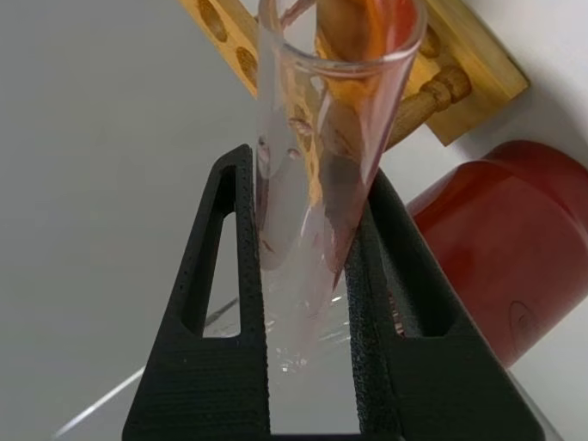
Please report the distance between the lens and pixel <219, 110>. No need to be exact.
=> ~44 cm
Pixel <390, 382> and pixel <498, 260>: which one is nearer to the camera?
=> pixel <390, 382>
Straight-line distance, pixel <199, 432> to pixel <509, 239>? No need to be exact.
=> ~18 cm
